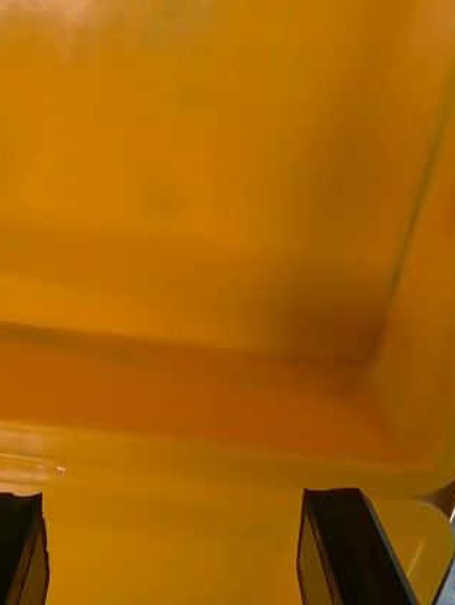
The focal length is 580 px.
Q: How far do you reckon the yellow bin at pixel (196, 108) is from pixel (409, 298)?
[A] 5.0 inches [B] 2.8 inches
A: A
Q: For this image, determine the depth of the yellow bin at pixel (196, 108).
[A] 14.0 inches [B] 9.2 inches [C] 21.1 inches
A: B
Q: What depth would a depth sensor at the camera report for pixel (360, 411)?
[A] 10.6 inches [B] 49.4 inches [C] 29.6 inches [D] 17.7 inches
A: A
